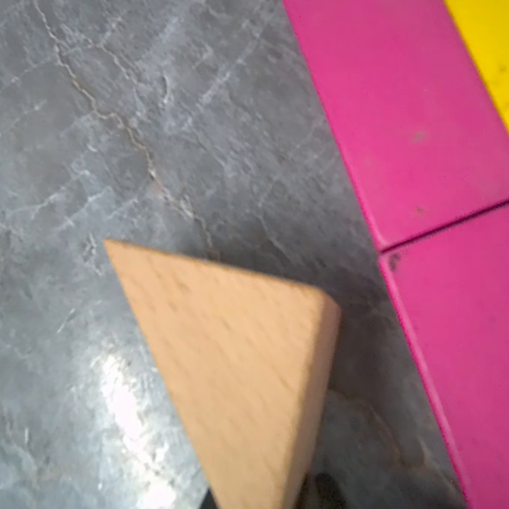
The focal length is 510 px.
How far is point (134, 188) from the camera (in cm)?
12.3
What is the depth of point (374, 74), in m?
0.100
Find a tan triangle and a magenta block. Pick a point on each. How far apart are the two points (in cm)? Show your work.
Tan triangle: pixel (238, 331), depth ≈ 8.0 cm
Magenta block: pixel (420, 132), depth ≈ 9.6 cm
Difference across the image ≈ 4.6 cm
Depth difference = 9.6 - 8.0 = 1.6 cm
Total distance = √(difference across the image² + depth difference²) = √(4.6² + 1.6²) = 4.9 cm
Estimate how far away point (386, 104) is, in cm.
9.8
